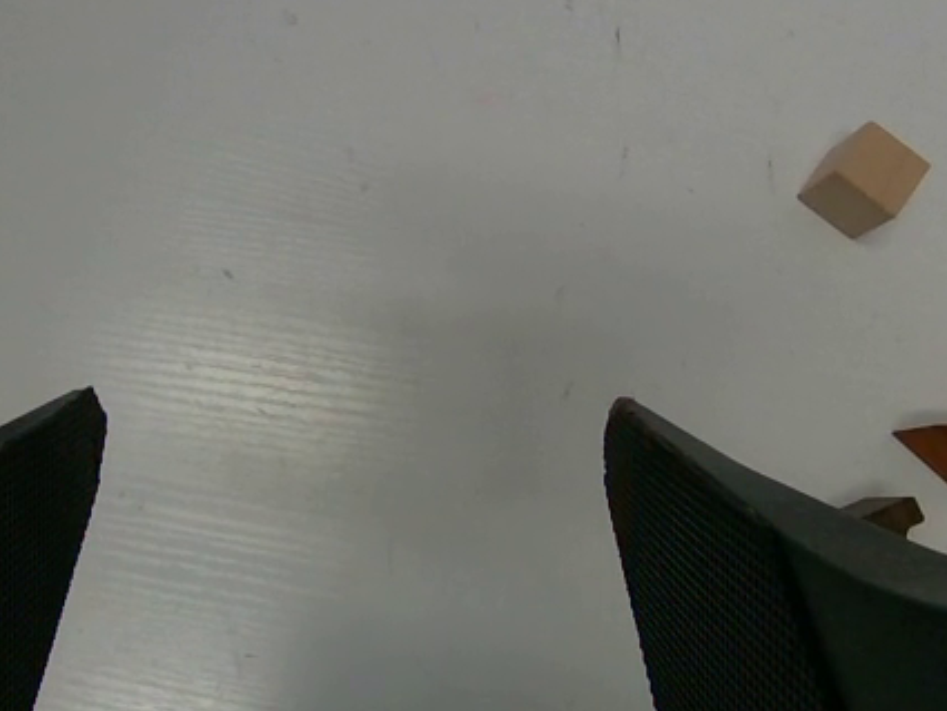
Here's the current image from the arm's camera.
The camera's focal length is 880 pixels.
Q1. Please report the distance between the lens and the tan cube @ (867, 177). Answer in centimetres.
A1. 34.3 centimetres

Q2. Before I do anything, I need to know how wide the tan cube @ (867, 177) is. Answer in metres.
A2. 0.035 metres

